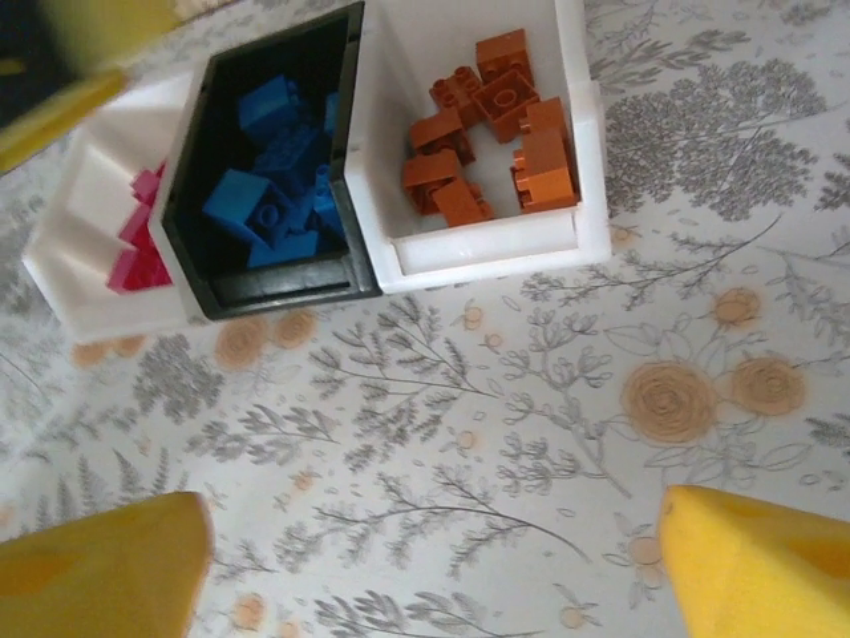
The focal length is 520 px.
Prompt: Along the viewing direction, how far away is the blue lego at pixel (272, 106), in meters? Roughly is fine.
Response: That's 0.34 meters.

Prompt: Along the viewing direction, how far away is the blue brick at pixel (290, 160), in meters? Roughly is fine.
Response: That's 0.32 meters.

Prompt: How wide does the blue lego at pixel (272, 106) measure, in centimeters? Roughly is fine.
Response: roughly 5 centimeters

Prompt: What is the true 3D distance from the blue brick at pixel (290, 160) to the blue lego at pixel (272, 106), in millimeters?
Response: approx 48 millimeters

